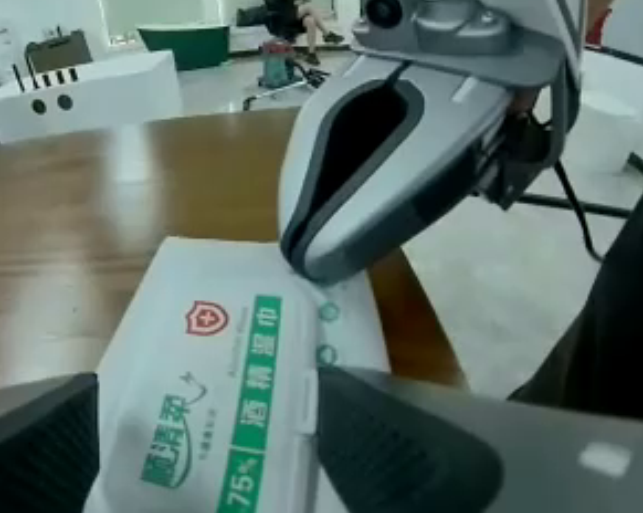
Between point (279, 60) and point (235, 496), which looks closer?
point (235, 496)

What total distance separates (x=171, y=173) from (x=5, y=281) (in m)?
0.190

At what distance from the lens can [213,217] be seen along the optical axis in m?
0.257

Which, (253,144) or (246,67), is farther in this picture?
(246,67)

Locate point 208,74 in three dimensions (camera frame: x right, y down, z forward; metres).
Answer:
(-1.274, -2.261, 3.581)

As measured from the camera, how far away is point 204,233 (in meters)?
0.241

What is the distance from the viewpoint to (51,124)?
152.1cm

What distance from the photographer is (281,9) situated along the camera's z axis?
334.4 cm

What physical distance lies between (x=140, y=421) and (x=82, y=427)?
0.023 m

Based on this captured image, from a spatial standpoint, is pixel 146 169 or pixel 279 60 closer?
pixel 146 169

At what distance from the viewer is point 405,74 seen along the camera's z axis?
14.3 cm

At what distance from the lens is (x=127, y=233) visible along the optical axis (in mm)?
233

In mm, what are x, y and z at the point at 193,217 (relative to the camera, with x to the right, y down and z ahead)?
(-101, -30, 255)

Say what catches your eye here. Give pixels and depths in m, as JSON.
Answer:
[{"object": "pack", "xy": [222, 436], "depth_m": 0.093}]

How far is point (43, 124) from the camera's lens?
4.922 ft

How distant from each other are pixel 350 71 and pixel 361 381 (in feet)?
0.475

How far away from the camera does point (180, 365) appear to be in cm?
10.1

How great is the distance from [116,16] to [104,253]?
500.5 cm
